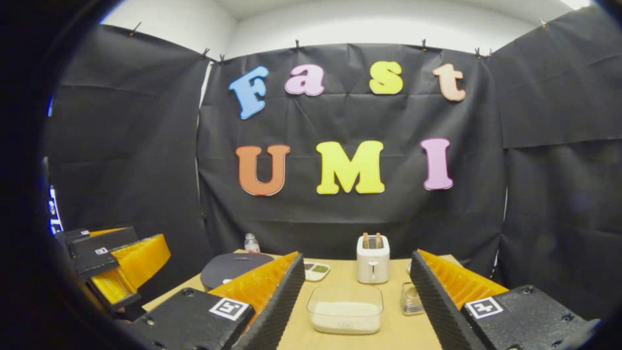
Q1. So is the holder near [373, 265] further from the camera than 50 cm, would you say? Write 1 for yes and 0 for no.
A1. 1

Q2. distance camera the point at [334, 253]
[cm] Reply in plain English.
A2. About 107.2 cm.

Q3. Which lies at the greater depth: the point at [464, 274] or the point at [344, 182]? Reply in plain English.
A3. Farther: the point at [344, 182]

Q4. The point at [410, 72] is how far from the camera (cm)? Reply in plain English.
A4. It's roughly 105.8 cm from the lens.

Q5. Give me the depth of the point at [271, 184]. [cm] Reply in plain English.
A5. Looks like 115.2 cm.

